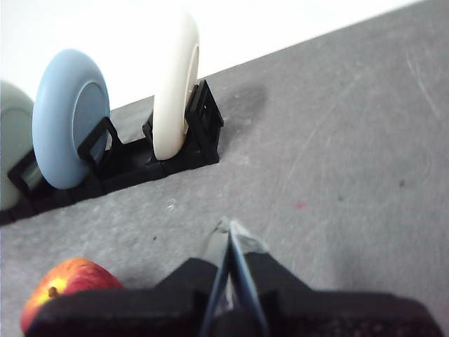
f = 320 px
Will moving the gripper forward by 40 centimeters overshoot the light blue plate near (72, 100) at the fingertips? Return JSON.
Answer: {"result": true}
Using the apple as the anchor, which vertical direction in the image is the light blue plate near (72, 100)? Answer up or down. Return JSON.
Answer: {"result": "up"}
Left or right: which lateral move takes the gripper away from the apple? Return JSON.
Answer: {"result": "right"}
If the apple stays put, does the light blue plate near (72, 100) need a nudge closer to the camera or farther from the camera to meet it? Return JSON.
Answer: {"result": "closer"}
Determine whether the light blue plate near (72, 100) must move left or right to become horizontally centred in the image. Return JSON.
Answer: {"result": "right"}
